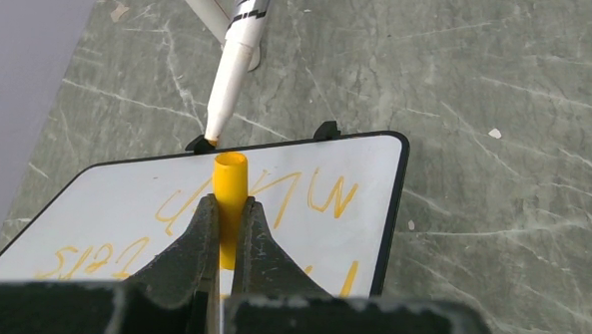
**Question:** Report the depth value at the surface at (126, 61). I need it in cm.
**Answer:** 62.8 centimeters

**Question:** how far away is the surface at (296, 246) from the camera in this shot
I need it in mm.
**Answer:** 305 millimeters

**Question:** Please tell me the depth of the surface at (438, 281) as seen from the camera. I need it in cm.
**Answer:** 35.8 centimeters

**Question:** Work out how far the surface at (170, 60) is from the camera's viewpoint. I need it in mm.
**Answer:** 590 millimeters

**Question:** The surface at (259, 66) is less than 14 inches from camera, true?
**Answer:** no

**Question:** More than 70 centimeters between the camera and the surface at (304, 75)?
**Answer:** no

